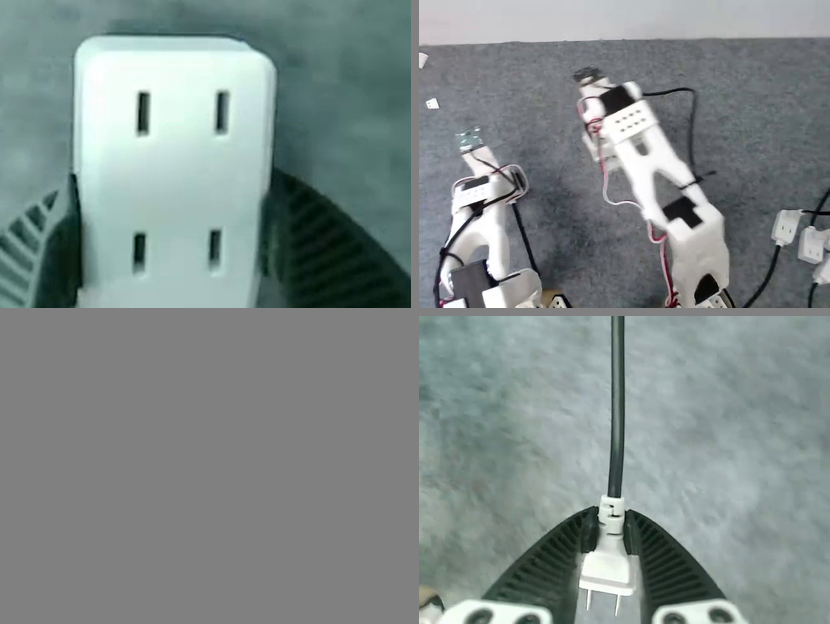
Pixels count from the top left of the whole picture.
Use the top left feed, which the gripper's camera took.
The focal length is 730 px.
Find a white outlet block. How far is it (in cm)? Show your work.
Location: (173, 168)
Edges: (80, 194), (265, 198)
Apparent size = √((265 − 80)² + (198 − 194)²) = 185 px
Actual size ≈ 2.9 cm
Distance from the camera = focal length × actual size / apparent size = 730 × 2.9 / 185 = 11.4 cm
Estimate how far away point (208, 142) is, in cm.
11.4
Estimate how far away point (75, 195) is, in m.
0.118
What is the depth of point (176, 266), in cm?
11.6
